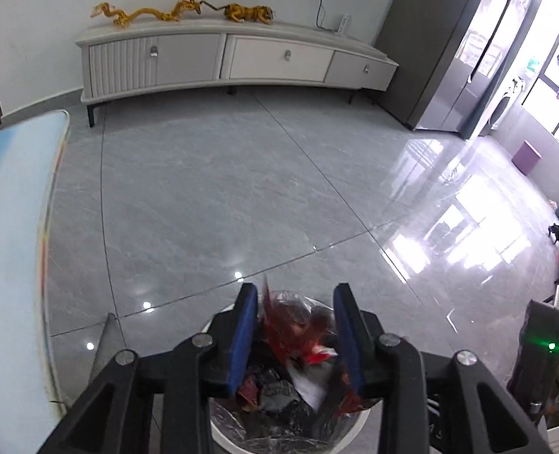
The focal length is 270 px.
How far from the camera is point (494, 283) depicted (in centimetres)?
87.4

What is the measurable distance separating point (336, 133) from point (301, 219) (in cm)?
66.0

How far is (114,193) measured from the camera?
71.7 cm

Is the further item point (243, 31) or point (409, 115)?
point (409, 115)

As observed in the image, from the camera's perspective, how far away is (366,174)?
42.92 inches

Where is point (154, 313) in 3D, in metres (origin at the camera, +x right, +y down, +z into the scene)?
(-0.292, 0.201, 0.544)

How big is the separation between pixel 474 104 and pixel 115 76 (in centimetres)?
252.4

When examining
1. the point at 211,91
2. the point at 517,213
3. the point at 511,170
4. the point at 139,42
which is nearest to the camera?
the point at 139,42

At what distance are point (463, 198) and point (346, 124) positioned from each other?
80.1 cm

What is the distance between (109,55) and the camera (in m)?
0.691

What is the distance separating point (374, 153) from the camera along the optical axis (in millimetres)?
1226

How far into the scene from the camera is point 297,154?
1.049 meters

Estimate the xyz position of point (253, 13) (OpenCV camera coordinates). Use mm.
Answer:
(-143, -1021, 957)

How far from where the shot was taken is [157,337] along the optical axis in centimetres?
51.1

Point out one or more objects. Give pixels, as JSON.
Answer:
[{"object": "red snack wrapper", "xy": [295, 332]}]

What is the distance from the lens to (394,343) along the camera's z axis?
72 mm

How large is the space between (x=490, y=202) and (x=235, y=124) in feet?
5.330
